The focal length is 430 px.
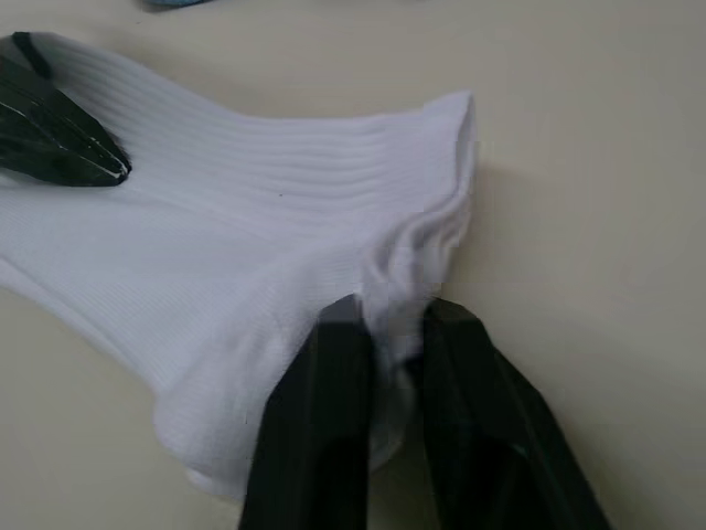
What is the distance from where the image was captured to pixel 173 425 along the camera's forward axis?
3.06 inches

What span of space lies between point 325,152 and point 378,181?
0.02 meters

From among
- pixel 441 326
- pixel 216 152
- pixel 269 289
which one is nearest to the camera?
pixel 441 326

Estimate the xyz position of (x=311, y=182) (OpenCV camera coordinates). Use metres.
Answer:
(-0.012, -0.023, 0.123)

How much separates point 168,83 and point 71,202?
0.06m

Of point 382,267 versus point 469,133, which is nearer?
point 382,267

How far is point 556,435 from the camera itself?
60mm

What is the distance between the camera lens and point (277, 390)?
0.218 feet

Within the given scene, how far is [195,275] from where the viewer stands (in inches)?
4.46

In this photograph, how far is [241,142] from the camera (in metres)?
0.14

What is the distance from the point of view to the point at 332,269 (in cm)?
9.5

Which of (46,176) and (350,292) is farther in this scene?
(46,176)

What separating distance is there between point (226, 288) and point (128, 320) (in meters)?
0.03

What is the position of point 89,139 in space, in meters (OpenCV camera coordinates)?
(-0.086, -0.040, 0.140)

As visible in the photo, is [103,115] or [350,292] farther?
[103,115]

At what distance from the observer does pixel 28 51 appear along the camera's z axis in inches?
6.27

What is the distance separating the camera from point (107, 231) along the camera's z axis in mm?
133

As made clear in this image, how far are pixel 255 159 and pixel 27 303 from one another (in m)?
0.09

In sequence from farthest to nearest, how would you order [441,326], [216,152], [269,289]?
[216,152], [269,289], [441,326]

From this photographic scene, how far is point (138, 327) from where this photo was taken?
0.357 ft

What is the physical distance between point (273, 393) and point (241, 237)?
0.06m

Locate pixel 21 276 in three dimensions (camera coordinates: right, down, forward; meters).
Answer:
(-0.103, 0.005, 0.133)

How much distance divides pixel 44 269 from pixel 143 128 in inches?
2.28
